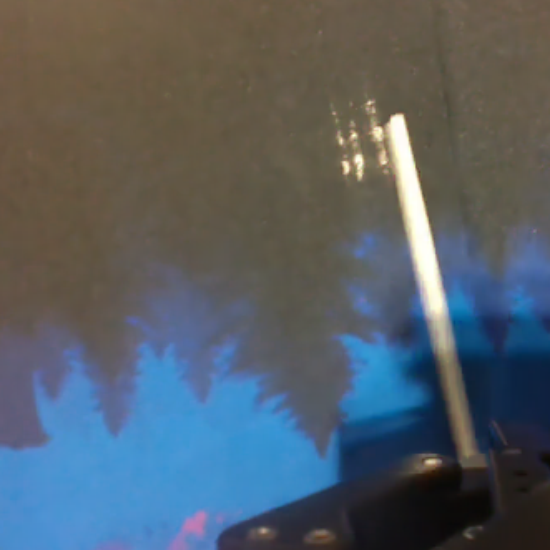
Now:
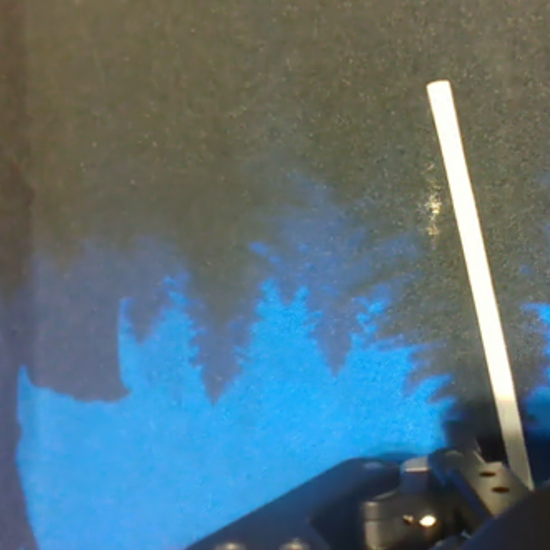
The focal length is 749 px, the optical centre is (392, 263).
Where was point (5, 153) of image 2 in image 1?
out of view
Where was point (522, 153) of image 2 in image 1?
[318, 231]
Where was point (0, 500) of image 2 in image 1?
out of view
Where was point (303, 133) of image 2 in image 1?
[156, 232]
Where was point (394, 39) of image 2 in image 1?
[215, 156]
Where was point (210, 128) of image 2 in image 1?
[84, 236]
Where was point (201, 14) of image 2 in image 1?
[64, 149]
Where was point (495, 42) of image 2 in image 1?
[289, 152]
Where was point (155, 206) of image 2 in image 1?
[50, 299]
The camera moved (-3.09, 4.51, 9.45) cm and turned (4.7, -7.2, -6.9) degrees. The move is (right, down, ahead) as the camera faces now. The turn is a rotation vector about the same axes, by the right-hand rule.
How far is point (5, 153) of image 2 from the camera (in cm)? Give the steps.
Match in image 1: out of view, so can't triangulate
Depth ≈ 24.8 cm
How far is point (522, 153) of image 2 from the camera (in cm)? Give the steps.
Match in image 1: (318, 231)
Lens distortion: small
Corrected for the turn = (318, 231) rotated by (-4.7, 7.2, 6.9) degrees = (413, 289)
Disparity in y = 289 - 153 = 136 px
Pixels from centre = 289 - 263 = 26 px
Depth = (focal length * move down - pixels from centre * move ahead) / disparity = (749 * 4.51 - 26 * 9.45) / 136 = (3377.99 - 245.7) / 136 = 3132.29 / 136 = 23.0 cm
